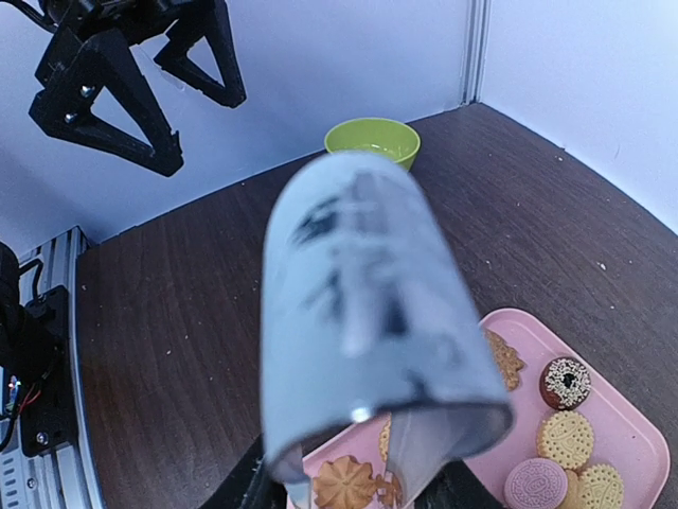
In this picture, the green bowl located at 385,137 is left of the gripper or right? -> Right.
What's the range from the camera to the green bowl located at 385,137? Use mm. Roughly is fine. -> Roughly 451 millimeters.
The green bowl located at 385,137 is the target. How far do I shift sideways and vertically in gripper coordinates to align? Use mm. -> Right by 50 millimeters and up by 43 millimeters.
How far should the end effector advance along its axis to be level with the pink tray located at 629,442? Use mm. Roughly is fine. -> Roughly 59 millimeters.
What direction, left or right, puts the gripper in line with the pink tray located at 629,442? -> Right.
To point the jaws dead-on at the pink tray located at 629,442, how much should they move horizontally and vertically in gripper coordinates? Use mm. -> Right by 231 millimeters and down by 135 millimeters.
